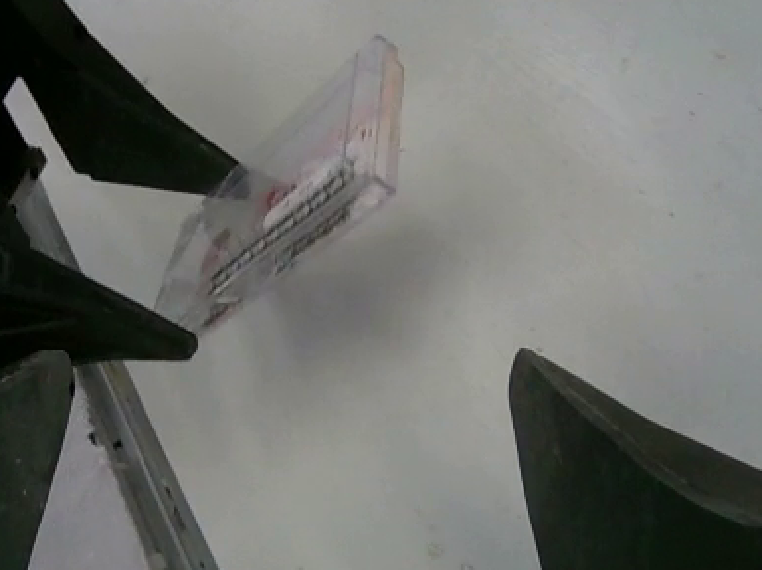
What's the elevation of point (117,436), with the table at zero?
0.0 cm
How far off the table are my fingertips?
15.6 cm
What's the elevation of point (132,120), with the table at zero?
11.9 cm
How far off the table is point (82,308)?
13.5 cm
